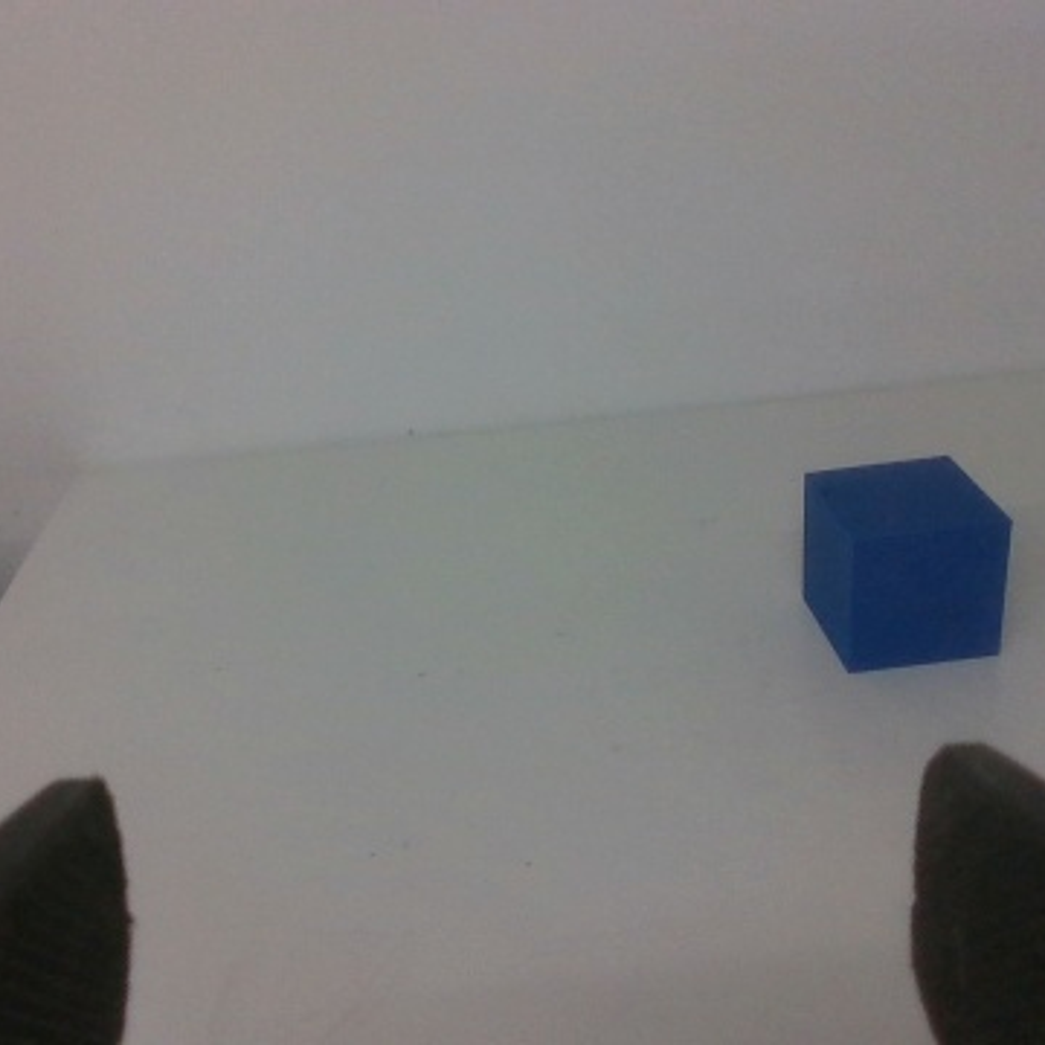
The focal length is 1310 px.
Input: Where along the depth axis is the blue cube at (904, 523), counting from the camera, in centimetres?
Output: 42.2 centimetres.
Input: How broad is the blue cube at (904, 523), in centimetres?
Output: 6.9 centimetres.
